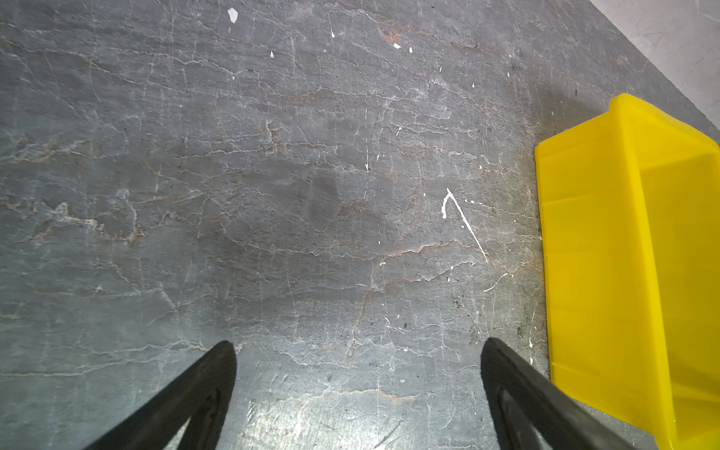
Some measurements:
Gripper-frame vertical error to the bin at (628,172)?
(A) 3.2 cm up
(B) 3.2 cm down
A
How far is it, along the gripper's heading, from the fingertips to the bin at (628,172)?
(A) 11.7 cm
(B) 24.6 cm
A
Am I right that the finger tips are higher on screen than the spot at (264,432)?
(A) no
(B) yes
B
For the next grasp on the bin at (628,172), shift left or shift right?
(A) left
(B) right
B
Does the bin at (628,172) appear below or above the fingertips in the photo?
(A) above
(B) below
A
